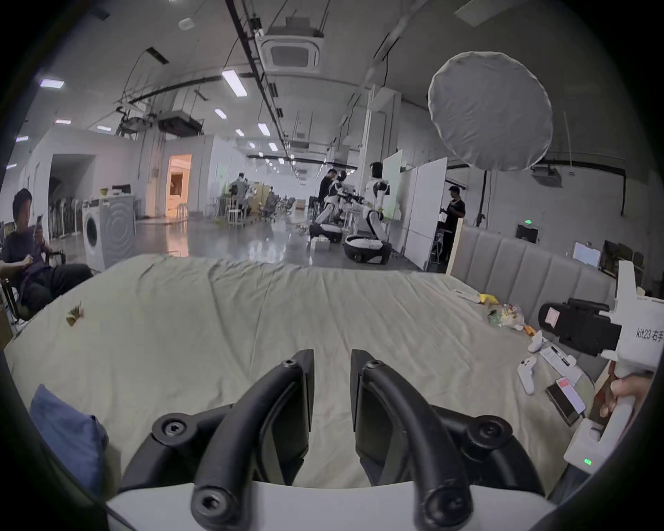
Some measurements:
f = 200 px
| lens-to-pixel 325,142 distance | 6.6 meters |
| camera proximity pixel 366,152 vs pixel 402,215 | pixel 402,215 |
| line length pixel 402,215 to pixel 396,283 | 3.3 meters |
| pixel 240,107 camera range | 4.8 meters |
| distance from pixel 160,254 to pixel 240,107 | 6.9 meters |
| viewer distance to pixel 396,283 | 0.9 meters |
